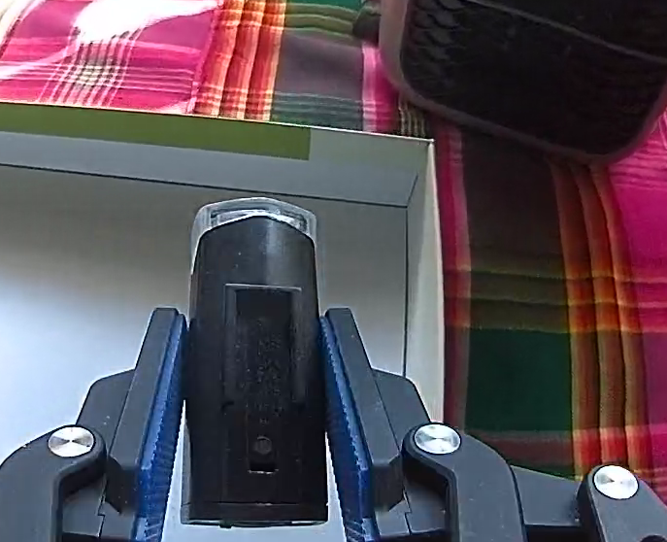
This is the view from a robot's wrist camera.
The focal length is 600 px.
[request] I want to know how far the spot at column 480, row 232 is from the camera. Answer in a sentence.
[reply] Relative to the camera, the spot at column 480, row 232 sits at a depth of 20.8 cm.
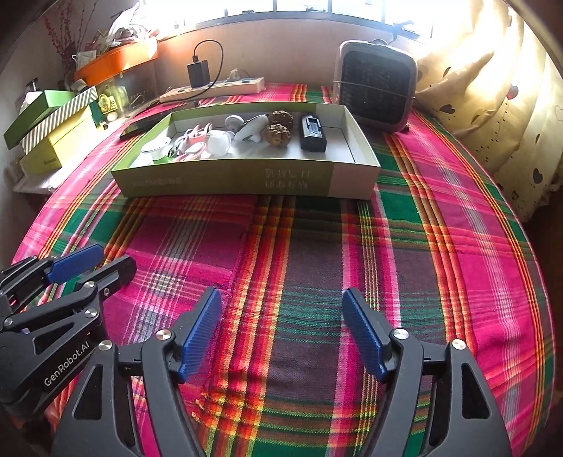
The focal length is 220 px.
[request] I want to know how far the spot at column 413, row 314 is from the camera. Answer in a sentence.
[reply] Relative to the camera, the spot at column 413, row 314 sits at a depth of 11.2 cm.
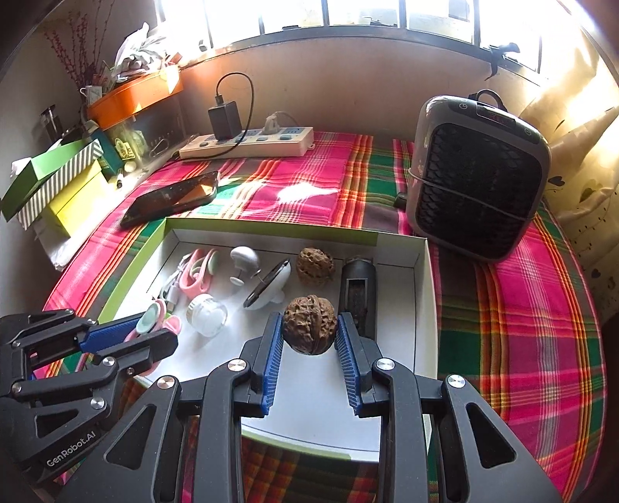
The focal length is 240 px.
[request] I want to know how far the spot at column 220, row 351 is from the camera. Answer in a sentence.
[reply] Relative to the camera, the spot at column 220, row 351 sits at a depth of 15.4 cm.
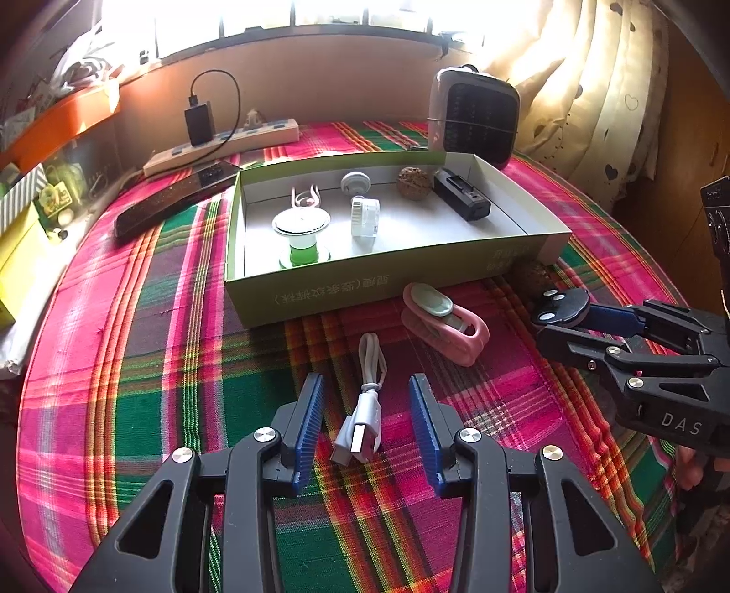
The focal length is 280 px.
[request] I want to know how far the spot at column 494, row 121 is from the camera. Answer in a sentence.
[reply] Relative to the camera, the spot at column 494, row 121 sits at a depth of 25.7 cm.
